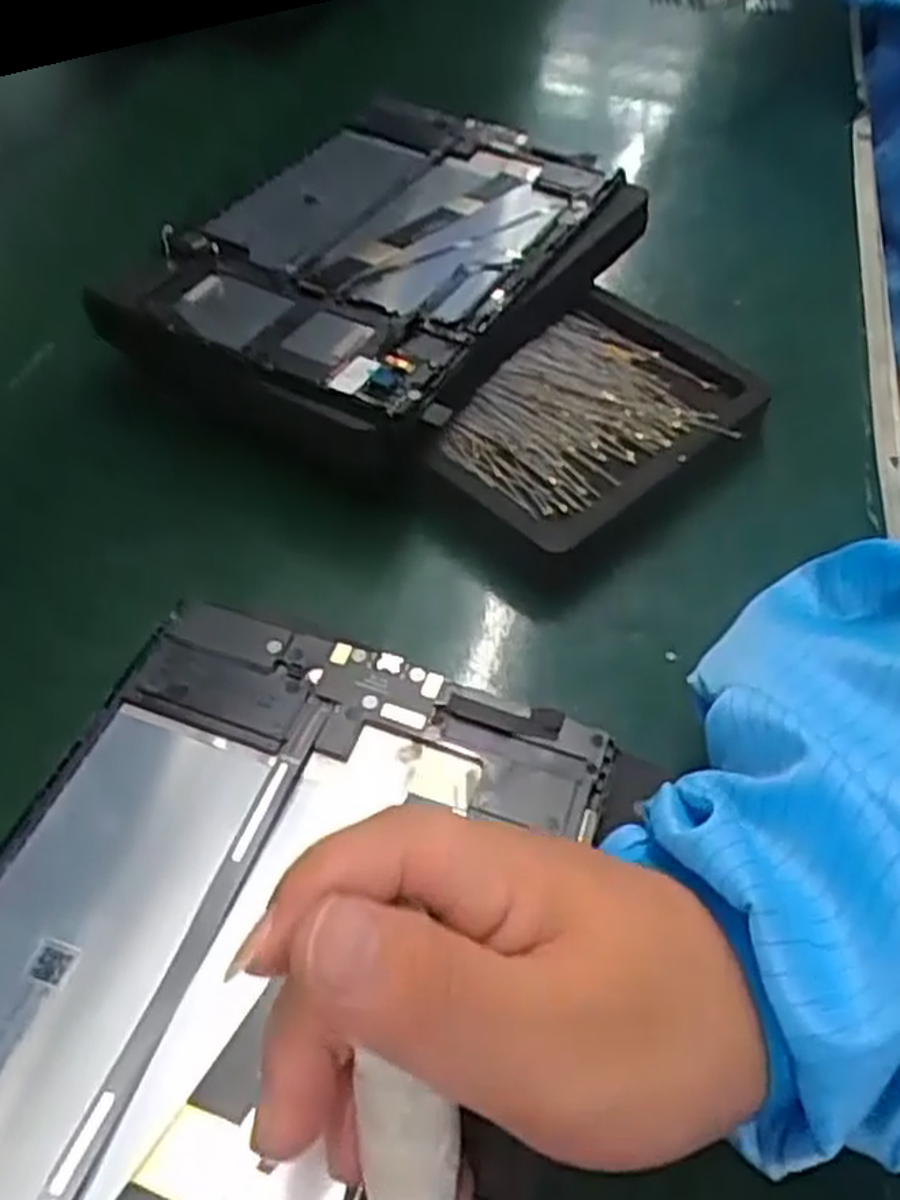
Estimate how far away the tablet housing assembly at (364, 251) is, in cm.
44.0
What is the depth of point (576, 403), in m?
0.39
